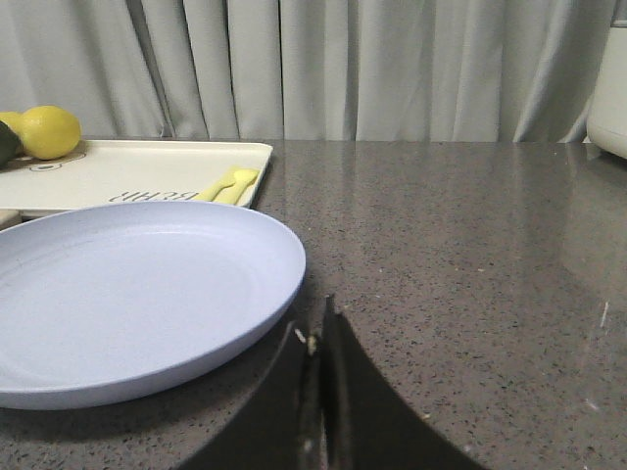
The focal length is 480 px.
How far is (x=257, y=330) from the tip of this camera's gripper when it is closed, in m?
0.12

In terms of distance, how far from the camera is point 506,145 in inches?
27.85

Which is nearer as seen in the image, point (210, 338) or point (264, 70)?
point (210, 338)

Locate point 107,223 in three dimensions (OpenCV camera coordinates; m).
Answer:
(-0.161, 0.000, 0.385)

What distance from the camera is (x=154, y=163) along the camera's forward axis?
61.4cm

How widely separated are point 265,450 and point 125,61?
2.469ft

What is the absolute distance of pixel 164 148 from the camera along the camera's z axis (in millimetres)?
669

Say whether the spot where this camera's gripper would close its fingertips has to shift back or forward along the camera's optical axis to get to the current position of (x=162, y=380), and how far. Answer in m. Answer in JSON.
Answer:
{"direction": "forward", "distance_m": 0.091}

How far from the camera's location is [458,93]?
70.3 centimetres

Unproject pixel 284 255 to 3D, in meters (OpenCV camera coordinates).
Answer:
(-0.018, 0.021, 0.326)

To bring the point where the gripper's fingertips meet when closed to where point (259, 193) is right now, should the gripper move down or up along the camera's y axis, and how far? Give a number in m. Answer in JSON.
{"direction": "up", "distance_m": 0.064}

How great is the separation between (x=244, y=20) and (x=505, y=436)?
63.6 centimetres

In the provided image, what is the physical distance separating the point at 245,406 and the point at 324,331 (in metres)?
0.03

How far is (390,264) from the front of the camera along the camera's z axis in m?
0.36

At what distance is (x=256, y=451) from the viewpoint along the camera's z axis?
0.07 m

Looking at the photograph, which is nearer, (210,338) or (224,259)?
(210,338)

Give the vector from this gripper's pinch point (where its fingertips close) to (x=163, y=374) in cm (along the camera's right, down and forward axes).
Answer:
(-6.5, 3.2, 8.9)

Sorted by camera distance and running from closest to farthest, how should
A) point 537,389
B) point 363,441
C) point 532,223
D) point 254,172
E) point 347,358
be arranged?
point 363,441 < point 347,358 < point 537,389 < point 532,223 < point 254,172

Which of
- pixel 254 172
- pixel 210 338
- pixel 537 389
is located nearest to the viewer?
pixel 537 389

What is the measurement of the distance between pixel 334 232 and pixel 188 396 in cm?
21.4

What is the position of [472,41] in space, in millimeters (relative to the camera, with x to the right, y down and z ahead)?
(223, -250, 667)

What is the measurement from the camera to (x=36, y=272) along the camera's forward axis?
343 mm

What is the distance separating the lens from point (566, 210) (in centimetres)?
46.7

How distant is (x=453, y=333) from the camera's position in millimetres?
279

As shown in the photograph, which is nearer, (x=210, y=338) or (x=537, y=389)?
(x=537, y=389)

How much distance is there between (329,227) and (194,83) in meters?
0.42

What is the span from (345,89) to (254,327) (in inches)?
21.93
